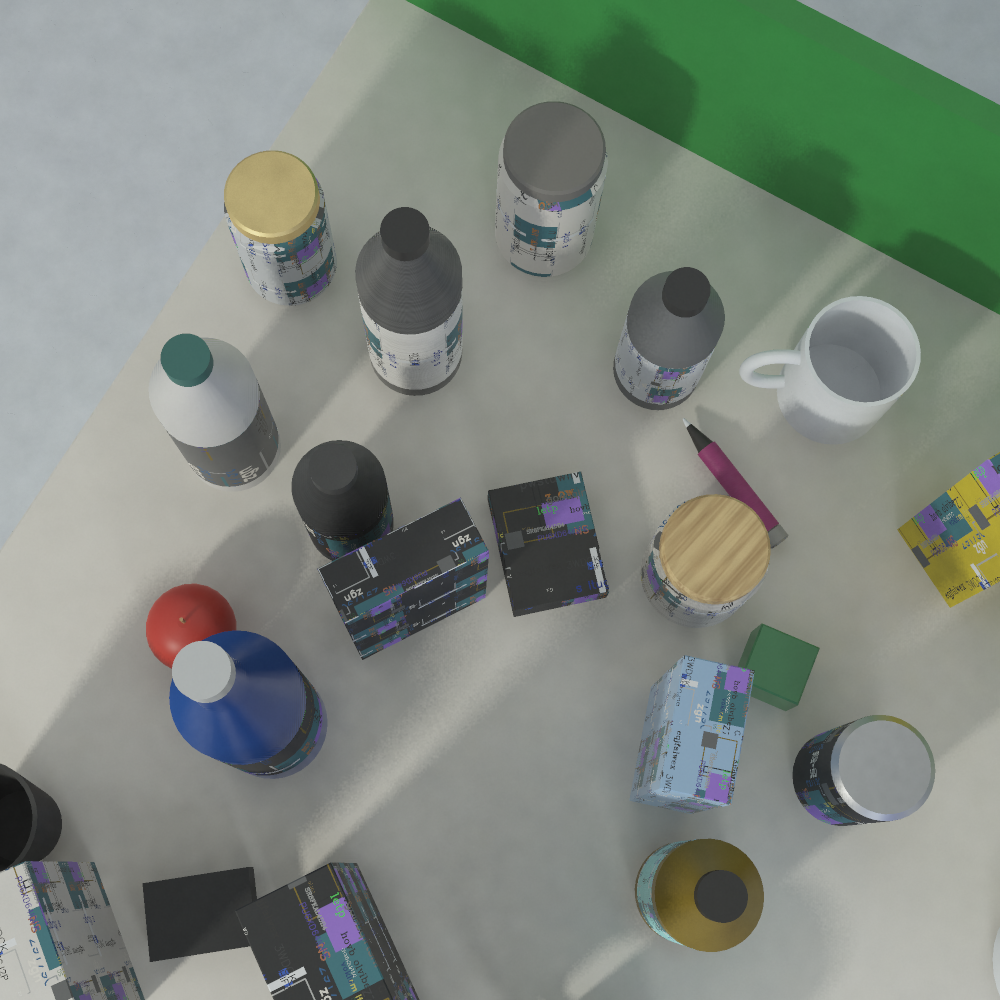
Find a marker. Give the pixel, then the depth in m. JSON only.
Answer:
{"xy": [734, 482], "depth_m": 1.095}

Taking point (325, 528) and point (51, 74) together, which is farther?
point (51, 74)

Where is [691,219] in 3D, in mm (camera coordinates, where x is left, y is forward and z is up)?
(-147, 1160, 216)

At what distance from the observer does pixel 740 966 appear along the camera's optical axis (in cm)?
103.0

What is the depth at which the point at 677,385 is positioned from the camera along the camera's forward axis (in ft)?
3.501

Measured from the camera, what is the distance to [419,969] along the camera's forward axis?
3.363 ft

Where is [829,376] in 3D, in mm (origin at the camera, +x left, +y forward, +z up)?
(-246, 1128, 92)

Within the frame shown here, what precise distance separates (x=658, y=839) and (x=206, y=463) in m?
0.406

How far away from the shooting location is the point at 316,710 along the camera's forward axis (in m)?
0.981

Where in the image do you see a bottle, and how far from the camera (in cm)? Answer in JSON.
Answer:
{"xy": [215, 412], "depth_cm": 95.1}

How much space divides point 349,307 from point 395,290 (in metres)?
0.192

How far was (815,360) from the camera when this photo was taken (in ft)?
3.710

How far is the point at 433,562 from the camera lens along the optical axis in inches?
36.34

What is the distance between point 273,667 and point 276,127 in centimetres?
143.7

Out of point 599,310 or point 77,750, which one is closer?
point 77,750

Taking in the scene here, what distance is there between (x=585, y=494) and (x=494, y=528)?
0.233 feet

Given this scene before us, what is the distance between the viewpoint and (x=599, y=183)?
1029 millimetres

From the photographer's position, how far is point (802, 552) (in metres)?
1.100

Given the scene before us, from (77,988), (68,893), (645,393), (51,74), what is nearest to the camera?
(77,988)
